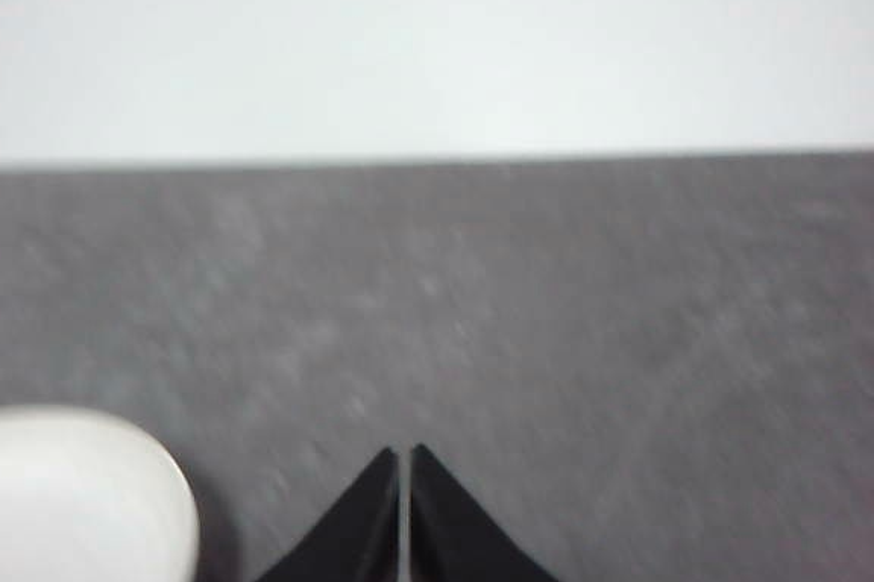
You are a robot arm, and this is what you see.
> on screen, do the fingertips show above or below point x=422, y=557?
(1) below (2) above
2
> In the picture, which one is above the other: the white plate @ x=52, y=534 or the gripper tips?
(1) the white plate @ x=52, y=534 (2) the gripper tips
2
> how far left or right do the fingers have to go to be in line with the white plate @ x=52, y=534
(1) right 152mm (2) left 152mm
2
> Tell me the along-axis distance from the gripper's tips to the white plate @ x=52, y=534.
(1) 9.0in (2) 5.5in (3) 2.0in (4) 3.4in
2
